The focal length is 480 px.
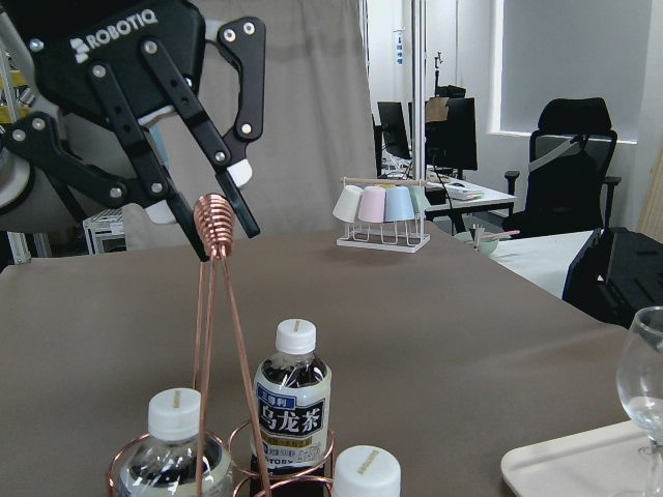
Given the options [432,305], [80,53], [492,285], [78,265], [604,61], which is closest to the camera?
[80,53]

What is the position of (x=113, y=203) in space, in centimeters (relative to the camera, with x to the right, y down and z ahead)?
(-11.0, -2.2, 24.0)

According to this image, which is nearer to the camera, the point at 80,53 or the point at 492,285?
the point at 80,53

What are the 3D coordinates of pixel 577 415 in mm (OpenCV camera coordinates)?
(294, 203, 574)

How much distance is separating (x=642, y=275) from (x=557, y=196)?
2449 millimetres

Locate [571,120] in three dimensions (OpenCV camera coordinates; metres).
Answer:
(1.534, -0.813, 3.078)

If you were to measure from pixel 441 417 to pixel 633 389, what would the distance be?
249 mm

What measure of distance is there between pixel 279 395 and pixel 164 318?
642 millimetres

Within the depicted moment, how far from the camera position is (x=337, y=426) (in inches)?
22.99

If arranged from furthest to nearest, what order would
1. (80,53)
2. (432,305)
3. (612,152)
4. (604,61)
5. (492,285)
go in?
(604,61) → (612,152) → (492,285) → (432,305) → (80,53)

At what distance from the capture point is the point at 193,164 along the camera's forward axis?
76.24 inches

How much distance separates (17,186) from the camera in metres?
0.328

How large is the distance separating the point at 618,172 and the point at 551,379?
297.4 centimetres

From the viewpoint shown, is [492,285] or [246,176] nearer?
[246,176]

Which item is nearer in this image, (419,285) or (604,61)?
(419,285)

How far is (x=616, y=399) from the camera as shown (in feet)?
1.967

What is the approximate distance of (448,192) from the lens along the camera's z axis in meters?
2.398

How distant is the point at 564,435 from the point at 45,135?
57.6 cm

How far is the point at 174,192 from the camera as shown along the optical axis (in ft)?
0.806

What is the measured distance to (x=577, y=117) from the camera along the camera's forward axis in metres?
3.053

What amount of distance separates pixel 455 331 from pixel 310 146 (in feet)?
4.507

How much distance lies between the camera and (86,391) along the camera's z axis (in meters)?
0.688

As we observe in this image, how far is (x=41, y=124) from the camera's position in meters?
0.229
